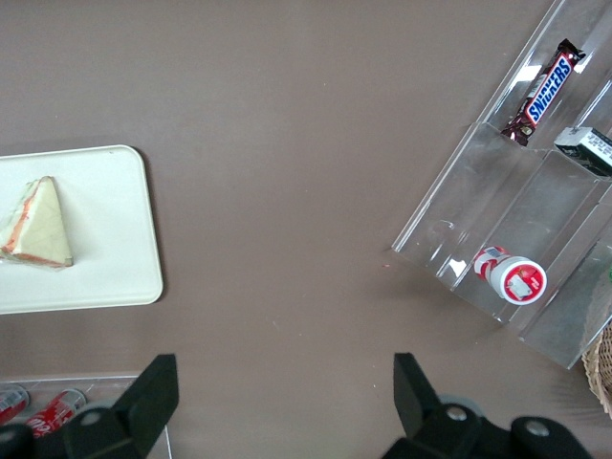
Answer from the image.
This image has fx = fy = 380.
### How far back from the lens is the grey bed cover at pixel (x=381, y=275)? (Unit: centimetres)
Grey bed cover not visible.

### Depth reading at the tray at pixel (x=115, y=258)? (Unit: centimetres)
About 62.3 cm.

